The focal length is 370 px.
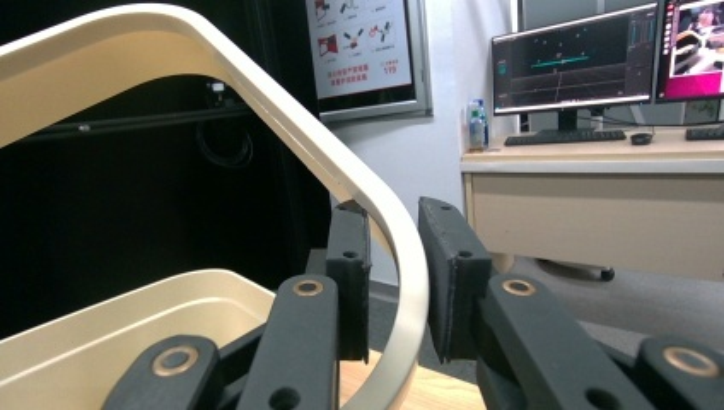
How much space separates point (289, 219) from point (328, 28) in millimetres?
867

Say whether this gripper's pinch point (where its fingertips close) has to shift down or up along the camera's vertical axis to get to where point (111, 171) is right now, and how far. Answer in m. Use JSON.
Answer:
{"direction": "up", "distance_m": 0.119}

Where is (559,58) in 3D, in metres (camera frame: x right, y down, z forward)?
(0.821, -0.604, 1.526)

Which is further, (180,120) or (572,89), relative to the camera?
(572,89)

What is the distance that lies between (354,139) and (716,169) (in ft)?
4.23

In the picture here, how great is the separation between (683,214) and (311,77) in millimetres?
1368

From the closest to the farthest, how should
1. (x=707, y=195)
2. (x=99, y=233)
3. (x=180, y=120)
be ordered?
(x=707, y=195) → (x=99, y=233) → (x=180, y=120)

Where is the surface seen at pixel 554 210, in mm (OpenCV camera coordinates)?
(704, 23, 1346)

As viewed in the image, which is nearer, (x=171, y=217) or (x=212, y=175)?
(x=171, y=217)

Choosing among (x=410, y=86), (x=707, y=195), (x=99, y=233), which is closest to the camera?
(x=707, y=195)

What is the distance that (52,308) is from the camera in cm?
117.4

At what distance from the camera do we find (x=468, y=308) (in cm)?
7.8

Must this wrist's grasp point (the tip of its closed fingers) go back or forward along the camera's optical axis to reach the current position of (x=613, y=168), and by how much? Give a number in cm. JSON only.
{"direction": "forward", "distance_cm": 106.7}

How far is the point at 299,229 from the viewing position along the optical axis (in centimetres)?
174.1

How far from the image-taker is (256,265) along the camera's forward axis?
70.06 inches

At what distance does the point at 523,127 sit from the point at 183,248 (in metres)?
1.85

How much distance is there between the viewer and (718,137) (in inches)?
46.05

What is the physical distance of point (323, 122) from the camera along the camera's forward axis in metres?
1.81

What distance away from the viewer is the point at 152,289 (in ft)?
0.84

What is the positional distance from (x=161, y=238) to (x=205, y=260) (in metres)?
0.22

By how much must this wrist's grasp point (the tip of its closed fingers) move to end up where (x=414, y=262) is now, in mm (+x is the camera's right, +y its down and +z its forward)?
(4, 7, -23)

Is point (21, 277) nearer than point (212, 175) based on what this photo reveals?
Yes

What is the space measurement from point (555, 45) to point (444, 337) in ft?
5.84

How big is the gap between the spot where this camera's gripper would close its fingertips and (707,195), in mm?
1383

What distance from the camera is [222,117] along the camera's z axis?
149.5 cm

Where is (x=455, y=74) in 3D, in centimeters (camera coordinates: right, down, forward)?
(35.6, -49.4, 140.0)

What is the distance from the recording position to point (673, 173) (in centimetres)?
110.1
